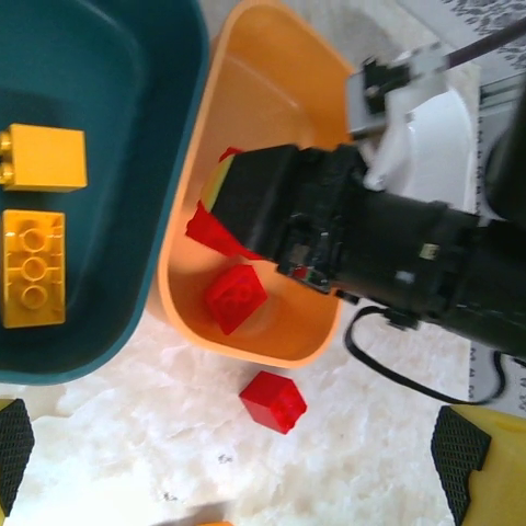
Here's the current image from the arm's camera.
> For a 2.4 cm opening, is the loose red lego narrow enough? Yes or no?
No
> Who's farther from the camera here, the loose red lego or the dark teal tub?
The loose red lego
